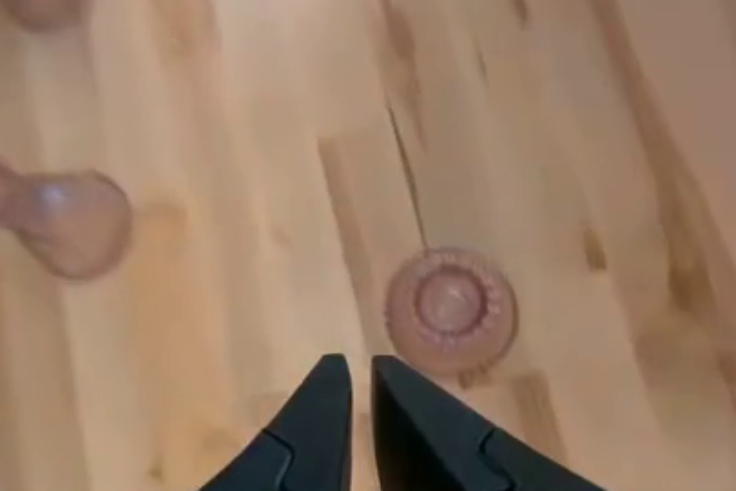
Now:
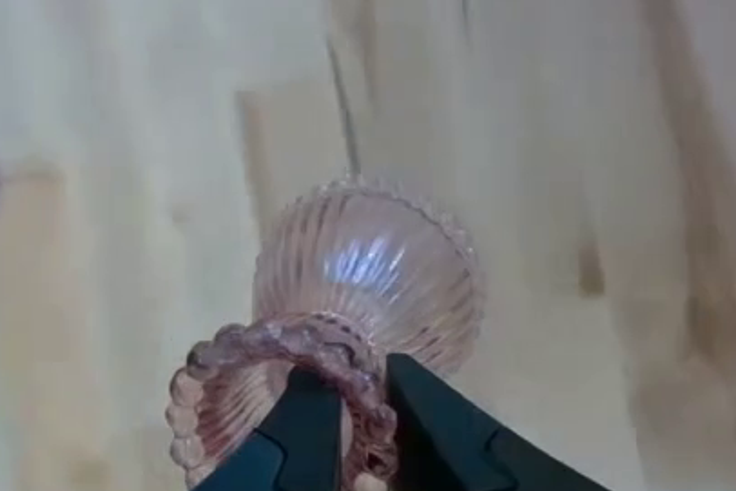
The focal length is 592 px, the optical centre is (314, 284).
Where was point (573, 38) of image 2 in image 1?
[565, 88]
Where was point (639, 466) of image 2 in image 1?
[645, 398]
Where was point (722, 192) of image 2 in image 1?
[685, 190]
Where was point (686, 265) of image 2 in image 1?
[664, 244]
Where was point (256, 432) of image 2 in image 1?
on the gripper
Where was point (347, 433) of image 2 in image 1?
moved
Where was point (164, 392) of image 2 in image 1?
[274, 374]
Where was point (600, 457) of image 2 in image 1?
[615, 393]
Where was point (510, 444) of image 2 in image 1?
on the gripper
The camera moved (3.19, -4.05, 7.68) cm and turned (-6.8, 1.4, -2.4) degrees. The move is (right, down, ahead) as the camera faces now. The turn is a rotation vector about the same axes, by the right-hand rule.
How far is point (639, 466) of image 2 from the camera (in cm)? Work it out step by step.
Match in image 1: (645, 398)
Lens distortion: small
With the camera's turn undone = (645, 398) rotated by (6.8, -1.4, 2.4) degrees = (618, 338)
Disparity in y = 338 - 466 = -128 px
Pixels from centre = 338 - 284 = 54 px
Depth = (focal length · move down - pixels from centre · move ahead) / disparity = (592 · (-4.05) - 54 · 7.68) / (-128) = (-2397.6 - 414.72) / (-128) = -2812.32 / (-128) = 22.0 cm
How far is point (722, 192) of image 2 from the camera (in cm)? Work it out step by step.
Match in image 1: (685, 190)
Lens distortion: small
With the camera's turn undone = (685, 190) rotated by (6.8, -1.4, 2.4) degrees = (679, 134)
Disparity in y = 134 - 192 = -58 px
Pixels from centre = 134 - 284 = -150 px
Depth = (focal length · move down - pixels from centre · move ahead) / disparity = (592 · (-4.05) - (-150) · 7.68) / (-58) = (-2397.6 - (-1152)) / (-58) = -1245.6 / (-58) = 21.5 cm
